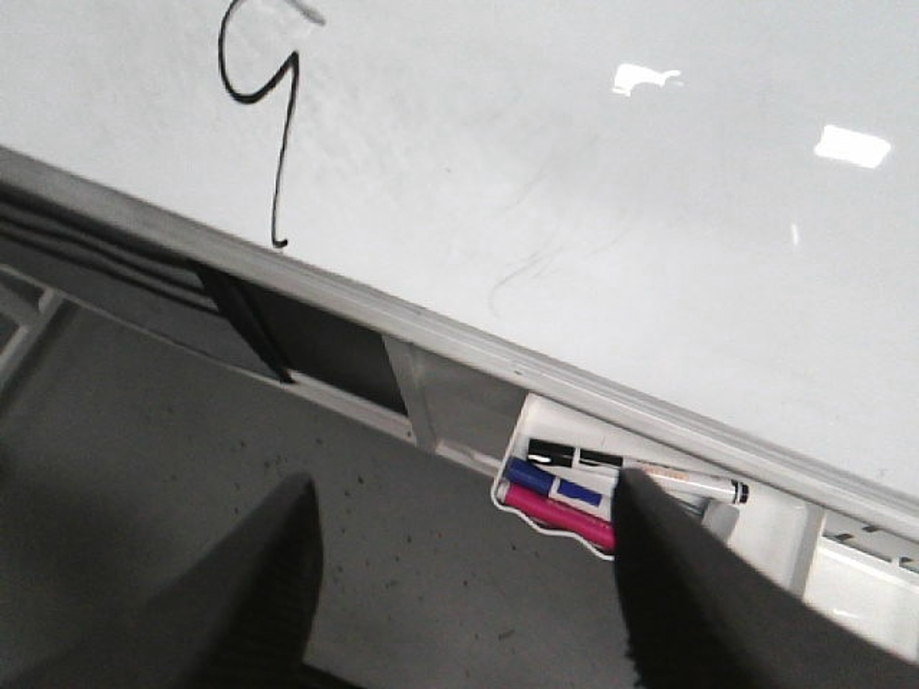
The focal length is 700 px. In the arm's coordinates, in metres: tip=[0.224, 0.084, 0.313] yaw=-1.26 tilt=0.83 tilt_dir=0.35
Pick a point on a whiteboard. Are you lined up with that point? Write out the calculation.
Whiteboard: pixel (694, 236)
Where the gripper would land if lowered straight down: (503, 667)
Error right in the picture ≈ 0.090 m
Error up in the picture ≈ 0.137 m
Picture right, in the arm's axes = (cos(yaw), sin(yaw)) = (cos(-1.26), sin(-1.26)) = (0.306, -0.952)
Picture up, in the arm's axes = (-sin(yaw), cos(yaw)) = (0.952, 0.306)
Move = error right · picture right + error up · picture up = 0.090 · (0.306, -0.952) + 0.137 · (0.952, 0.306) = (0.158, -0.044) m
Target = tip + move = (0.224, 0.084) + (0.158, -0.044) = (0.382, 0.040) m
Distance to move = √(0.158² + (-0.044)²) = 0.164 m
Lined up (within 0.02 m)? 0.164 ≥ 0.02, so no
